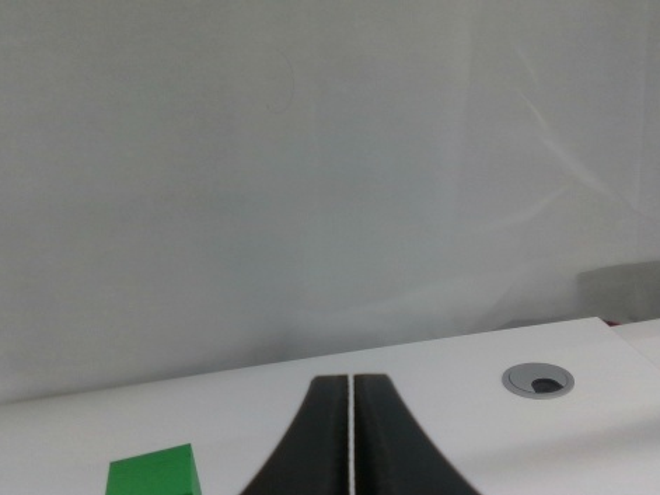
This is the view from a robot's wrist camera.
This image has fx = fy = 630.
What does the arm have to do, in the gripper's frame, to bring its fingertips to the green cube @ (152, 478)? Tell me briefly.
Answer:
It's 10.6 cm left, 17.1 cm down and 19.3 cm forward.
